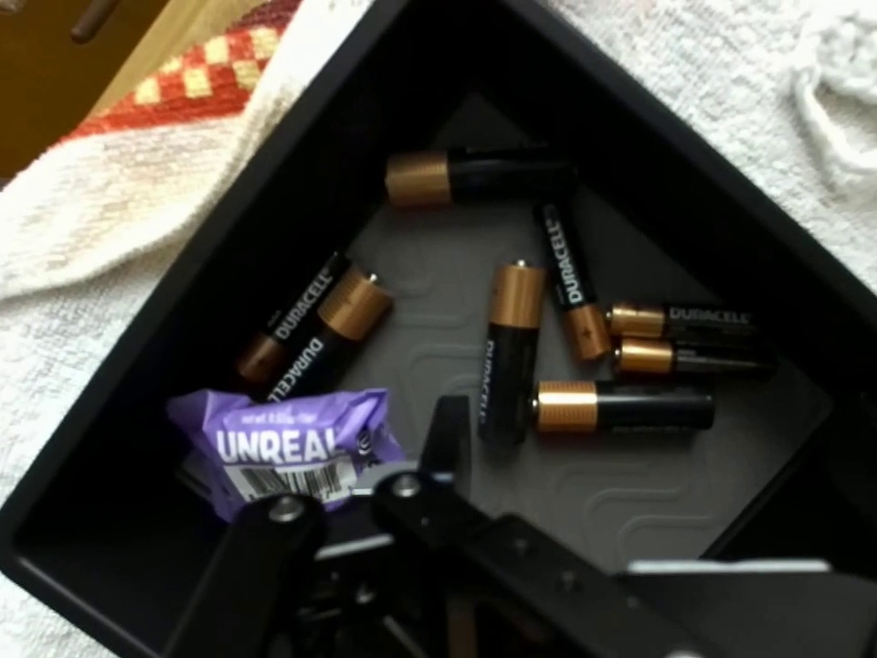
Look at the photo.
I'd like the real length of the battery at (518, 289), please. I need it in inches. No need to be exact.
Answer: 2
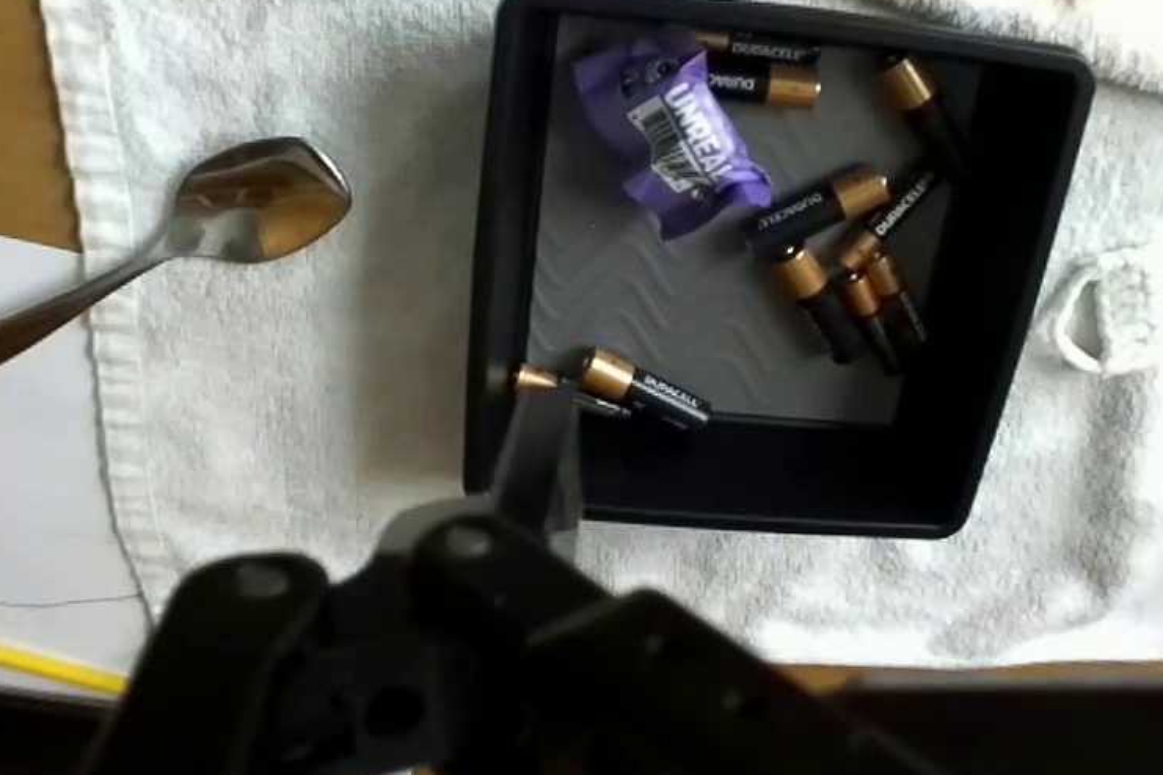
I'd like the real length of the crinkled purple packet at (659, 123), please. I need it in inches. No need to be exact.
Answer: 2
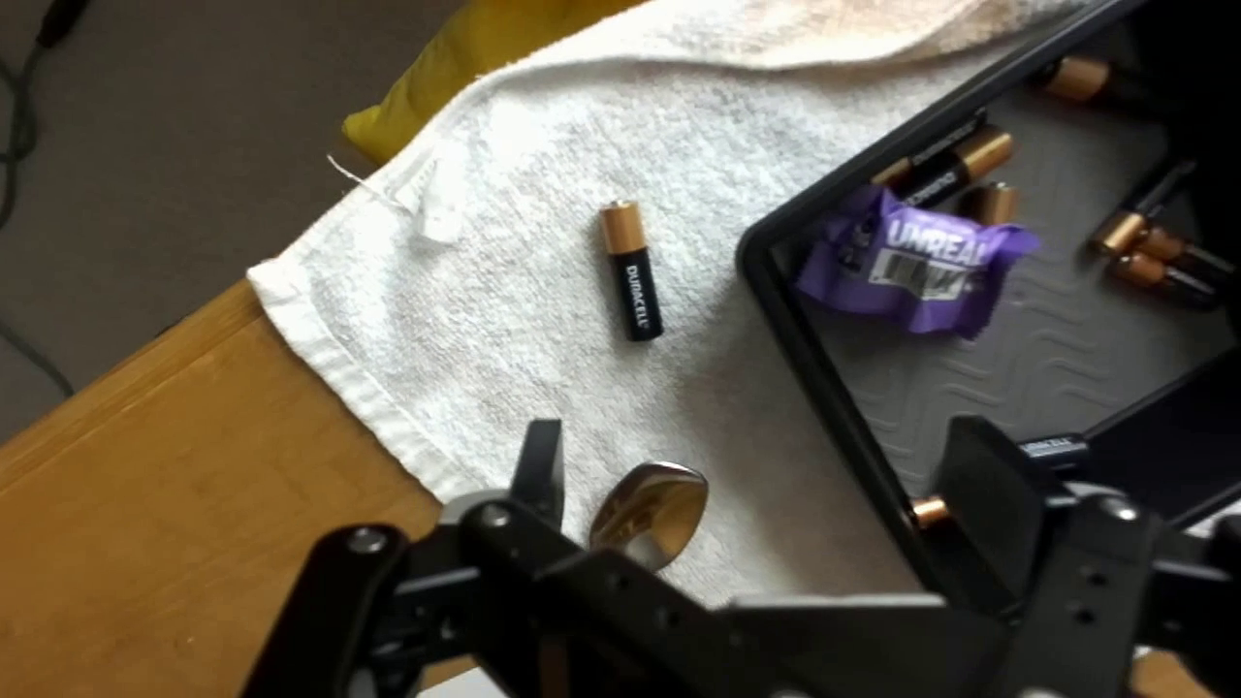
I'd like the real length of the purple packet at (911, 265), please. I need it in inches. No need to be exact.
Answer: 2
